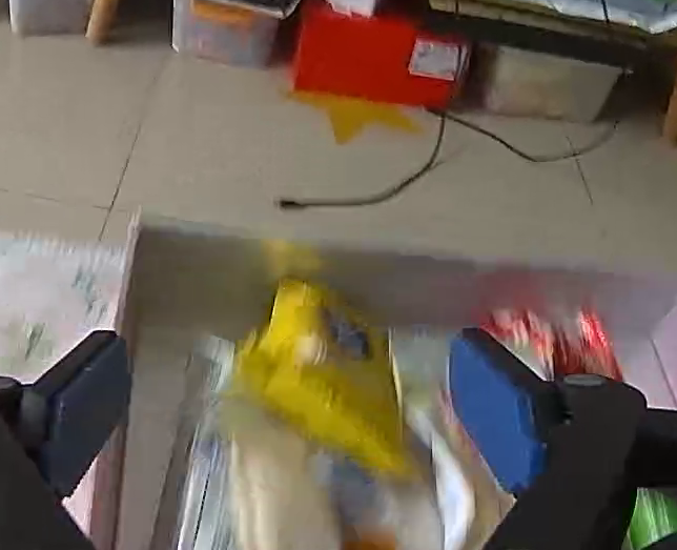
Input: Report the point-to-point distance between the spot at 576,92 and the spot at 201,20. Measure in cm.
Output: about 53.0 centimetres
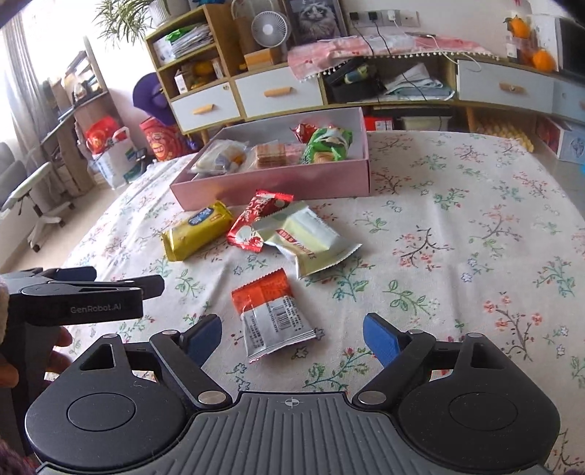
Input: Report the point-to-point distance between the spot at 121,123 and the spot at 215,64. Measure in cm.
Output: about 101.9 centimetres
